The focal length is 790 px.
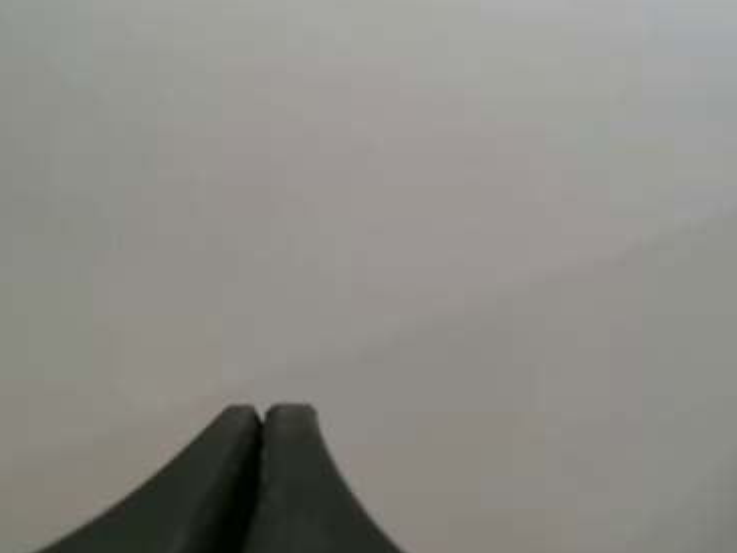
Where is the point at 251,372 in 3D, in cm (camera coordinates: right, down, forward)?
(-6.1, 5.0, 41.2)

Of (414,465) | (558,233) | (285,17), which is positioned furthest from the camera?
(414,465)

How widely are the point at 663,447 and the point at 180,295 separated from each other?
11.02 inches

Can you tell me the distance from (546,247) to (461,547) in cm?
19.0

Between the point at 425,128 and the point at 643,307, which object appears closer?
the point at 425,128

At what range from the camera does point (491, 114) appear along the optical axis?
0.368 m

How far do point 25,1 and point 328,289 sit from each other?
19.3 centimetres

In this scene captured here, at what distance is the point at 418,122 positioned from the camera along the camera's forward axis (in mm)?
366

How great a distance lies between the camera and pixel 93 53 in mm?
344

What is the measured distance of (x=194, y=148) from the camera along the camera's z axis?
364 mm

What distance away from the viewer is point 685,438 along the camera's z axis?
44.8 centimetres

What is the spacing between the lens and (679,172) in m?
0.386

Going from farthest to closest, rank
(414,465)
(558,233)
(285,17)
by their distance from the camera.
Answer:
(414,465)
(558,233)
(285,17)

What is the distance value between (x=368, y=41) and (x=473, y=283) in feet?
0.435

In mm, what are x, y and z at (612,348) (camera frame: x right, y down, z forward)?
(130, 38, 422)

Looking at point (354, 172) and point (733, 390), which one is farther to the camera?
point (733, 390)

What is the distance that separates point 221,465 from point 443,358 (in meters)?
0.330

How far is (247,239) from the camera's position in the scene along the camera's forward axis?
383mm

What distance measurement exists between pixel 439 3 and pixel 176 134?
0.442ft

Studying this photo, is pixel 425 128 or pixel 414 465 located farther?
pixel 414 465

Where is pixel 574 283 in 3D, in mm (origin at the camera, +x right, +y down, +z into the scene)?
(106, 3, 405)

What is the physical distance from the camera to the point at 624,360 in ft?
1.395

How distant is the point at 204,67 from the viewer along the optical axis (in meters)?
0.350
